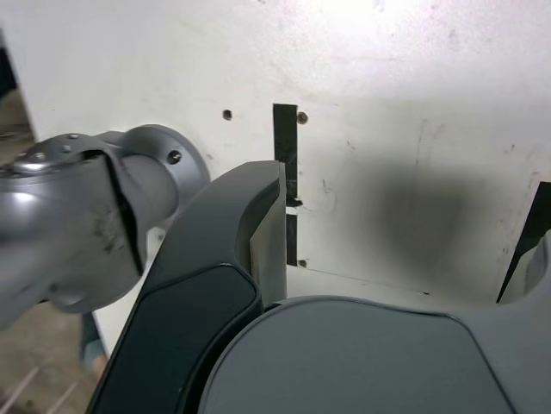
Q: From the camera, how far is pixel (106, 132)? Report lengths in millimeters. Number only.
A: 318
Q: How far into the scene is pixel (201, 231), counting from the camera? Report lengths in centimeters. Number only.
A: 8.6
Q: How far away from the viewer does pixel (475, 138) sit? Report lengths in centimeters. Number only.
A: 22.4
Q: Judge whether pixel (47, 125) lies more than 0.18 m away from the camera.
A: yes
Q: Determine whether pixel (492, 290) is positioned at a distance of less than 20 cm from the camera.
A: no
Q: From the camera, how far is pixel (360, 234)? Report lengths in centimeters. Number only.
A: 28.3
